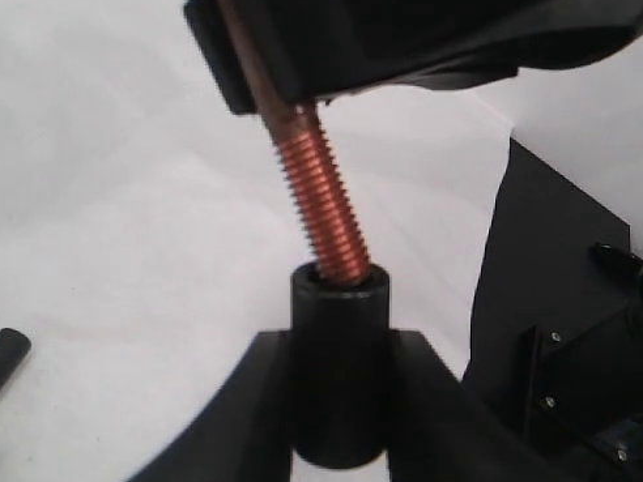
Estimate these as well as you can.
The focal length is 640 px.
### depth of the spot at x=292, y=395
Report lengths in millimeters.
114 mm

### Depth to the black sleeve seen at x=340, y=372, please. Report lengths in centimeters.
10.7 cm

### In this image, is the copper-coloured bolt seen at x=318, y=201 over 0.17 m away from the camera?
No

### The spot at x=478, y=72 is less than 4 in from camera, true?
No

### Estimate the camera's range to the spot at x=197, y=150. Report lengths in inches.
19.0 in

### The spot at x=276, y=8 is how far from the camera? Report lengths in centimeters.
9.2 cm

